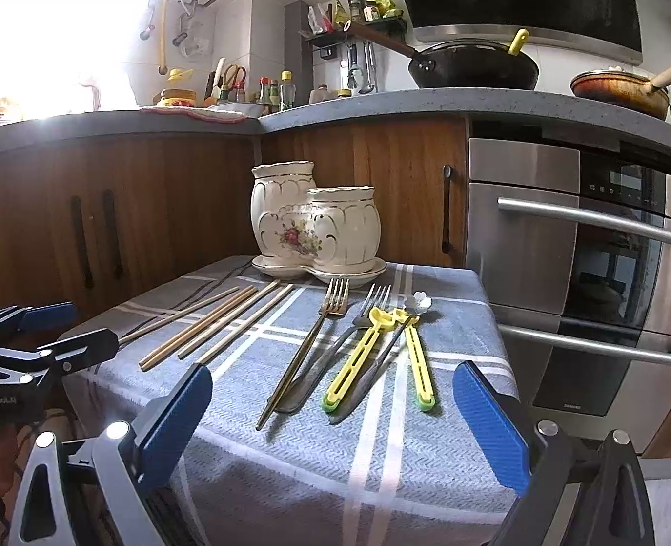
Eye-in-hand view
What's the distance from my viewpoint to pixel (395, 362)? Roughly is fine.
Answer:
21 cm
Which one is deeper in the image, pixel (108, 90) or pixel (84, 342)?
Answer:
pixel (108, 90)
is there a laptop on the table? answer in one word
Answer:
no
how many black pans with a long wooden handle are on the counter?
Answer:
there is one black pan with a long wooden handle.
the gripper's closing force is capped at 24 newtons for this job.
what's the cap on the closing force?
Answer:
24 newtons
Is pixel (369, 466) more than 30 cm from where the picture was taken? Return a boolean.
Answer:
false
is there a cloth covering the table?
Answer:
yes, a blue one
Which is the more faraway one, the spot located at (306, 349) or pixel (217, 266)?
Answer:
pixel (217, 266)
